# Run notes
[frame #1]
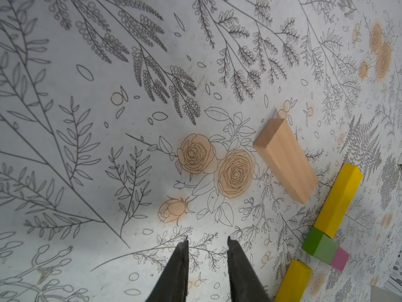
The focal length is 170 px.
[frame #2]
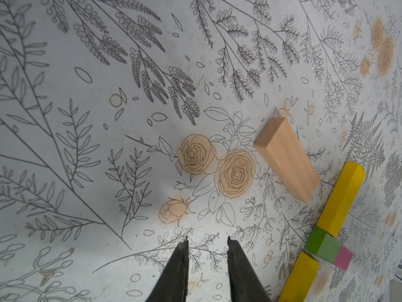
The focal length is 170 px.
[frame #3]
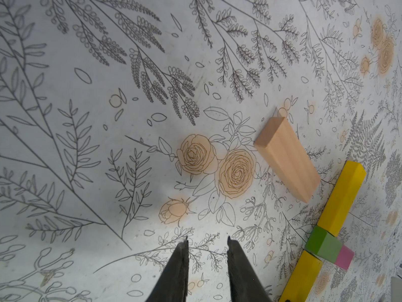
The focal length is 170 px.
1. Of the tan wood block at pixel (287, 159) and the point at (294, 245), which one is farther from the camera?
The point at (294, 245).
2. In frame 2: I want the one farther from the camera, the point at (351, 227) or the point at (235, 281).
The point at (351, 227).
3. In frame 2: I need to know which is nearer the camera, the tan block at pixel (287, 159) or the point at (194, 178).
The point at (194, 178).
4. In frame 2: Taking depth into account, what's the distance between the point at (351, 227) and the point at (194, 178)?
31.1 cm.
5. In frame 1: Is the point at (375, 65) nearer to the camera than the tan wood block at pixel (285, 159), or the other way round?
The tan wood block at pixel (285, 159).
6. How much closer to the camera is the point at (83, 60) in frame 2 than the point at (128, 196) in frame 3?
2.1 cm.
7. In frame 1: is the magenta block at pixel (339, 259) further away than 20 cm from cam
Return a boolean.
True
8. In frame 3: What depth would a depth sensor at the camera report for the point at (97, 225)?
9.7 cm.
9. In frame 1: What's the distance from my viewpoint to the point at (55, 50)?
7.5 cm.
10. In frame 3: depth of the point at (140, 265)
11.4 cm.
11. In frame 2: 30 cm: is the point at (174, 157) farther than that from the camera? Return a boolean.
False
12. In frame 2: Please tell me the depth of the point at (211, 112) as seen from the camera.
11.7 cm.
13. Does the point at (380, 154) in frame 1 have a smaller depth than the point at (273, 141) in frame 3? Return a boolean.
False
